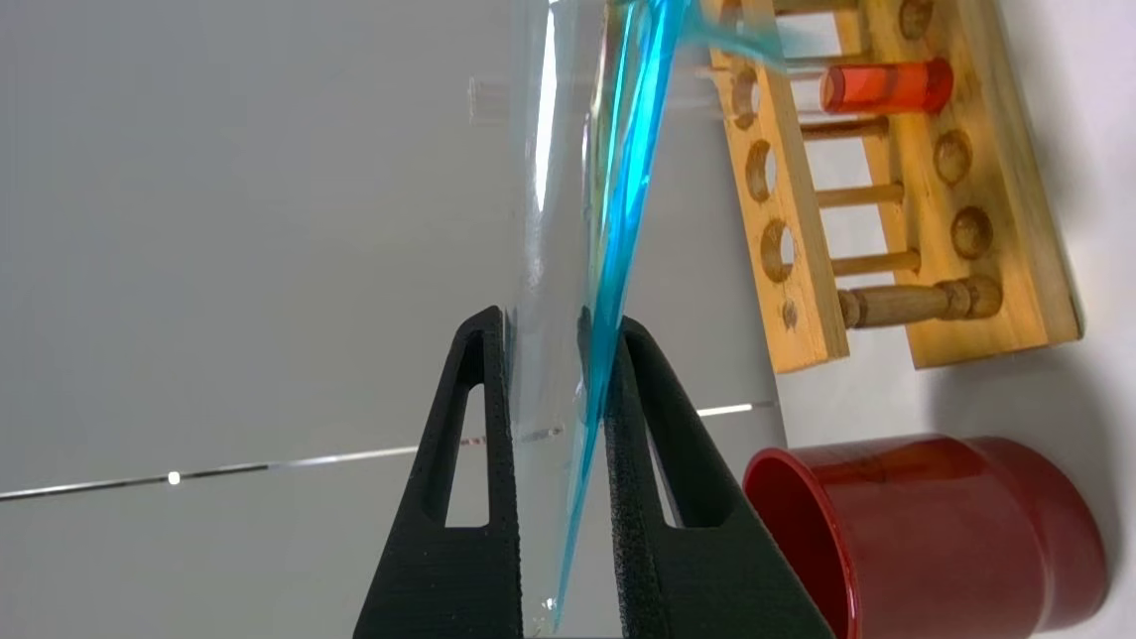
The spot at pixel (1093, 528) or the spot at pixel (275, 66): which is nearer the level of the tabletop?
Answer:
The spot at pixel (1093, 528)
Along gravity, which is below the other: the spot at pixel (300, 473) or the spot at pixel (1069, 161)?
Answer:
The spot at pixel (1069, 161)
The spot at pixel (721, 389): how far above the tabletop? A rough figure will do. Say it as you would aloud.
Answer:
Thirty-three millimetres
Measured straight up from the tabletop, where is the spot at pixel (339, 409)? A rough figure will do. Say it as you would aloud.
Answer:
Two hundred eighty-nine millimetres
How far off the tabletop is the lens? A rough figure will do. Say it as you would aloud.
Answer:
Two hundred millimetres
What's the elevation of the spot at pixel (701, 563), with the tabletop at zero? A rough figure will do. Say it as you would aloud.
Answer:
One hundred seventy-six millimetres
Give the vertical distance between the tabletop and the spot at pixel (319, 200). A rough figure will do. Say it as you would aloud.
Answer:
Two hundred eighty-eight millimetres
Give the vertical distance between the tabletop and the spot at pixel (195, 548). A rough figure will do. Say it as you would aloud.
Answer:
Three hundred ninety-two millimetres
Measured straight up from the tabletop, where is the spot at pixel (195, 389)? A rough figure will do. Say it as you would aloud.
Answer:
Three hundred eighty-four millimetres
